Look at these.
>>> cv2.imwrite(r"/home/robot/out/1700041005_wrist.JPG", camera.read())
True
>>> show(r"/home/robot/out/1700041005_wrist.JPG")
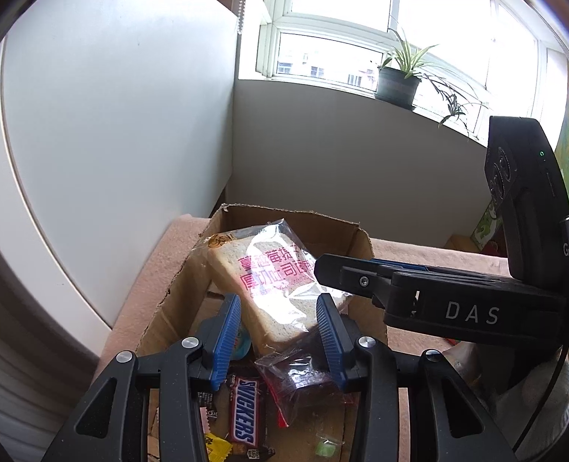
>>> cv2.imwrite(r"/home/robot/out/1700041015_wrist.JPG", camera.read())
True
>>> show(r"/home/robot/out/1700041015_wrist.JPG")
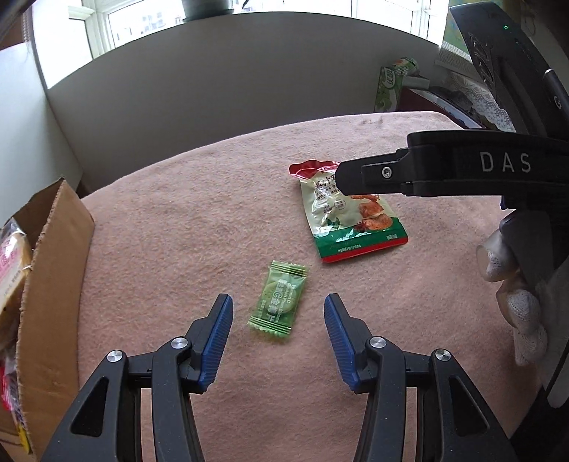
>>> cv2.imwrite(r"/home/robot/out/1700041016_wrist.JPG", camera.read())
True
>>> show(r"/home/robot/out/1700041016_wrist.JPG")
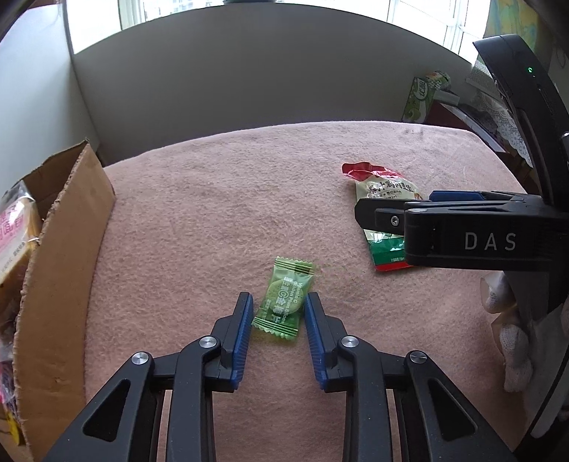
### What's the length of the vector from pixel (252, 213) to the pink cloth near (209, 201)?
Around 3.5 centimetres, point to point.

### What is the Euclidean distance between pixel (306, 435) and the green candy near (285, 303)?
~7.2 centimetres

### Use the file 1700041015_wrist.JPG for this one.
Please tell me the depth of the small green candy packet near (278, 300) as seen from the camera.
The small green candy packet near (278, 300) sits about 13.0 centimetres away.

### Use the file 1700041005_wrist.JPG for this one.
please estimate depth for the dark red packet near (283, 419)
10.4 centimetres or so.

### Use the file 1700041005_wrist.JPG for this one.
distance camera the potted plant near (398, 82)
It's roughly 51.4 centimetres from the lens.

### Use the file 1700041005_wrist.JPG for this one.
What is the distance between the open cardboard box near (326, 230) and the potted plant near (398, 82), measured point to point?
That's roughly 59.4 centimetres.

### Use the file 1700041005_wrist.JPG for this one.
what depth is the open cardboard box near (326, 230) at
Roughly 25.5 centimetres from the viewpoint.

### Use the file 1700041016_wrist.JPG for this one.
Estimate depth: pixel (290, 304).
The camera is 11.4 centimetres from pixel (290, 304).

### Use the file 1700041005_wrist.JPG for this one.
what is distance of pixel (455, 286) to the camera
Depth: 5.6 centimetres.

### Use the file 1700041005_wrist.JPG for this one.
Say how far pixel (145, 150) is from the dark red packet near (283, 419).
Around 29.9 centimetres.

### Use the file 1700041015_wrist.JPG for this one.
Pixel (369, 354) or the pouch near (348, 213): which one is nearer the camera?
Should be pixel (369, 354).

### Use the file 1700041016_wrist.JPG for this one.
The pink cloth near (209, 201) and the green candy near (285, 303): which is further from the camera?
The farther one is the pink cloth.

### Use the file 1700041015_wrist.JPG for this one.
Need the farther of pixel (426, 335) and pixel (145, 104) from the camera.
Looks like pixel (145, 104).

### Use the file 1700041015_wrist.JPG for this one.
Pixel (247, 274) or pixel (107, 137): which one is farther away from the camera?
Pixel (107, 137), by depth.

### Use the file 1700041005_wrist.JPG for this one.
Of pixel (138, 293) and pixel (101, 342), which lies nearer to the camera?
Pixel (101, 342) is closer to the camera.

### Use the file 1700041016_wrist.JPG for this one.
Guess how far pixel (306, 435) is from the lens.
It's about 7.7 centimetres away.

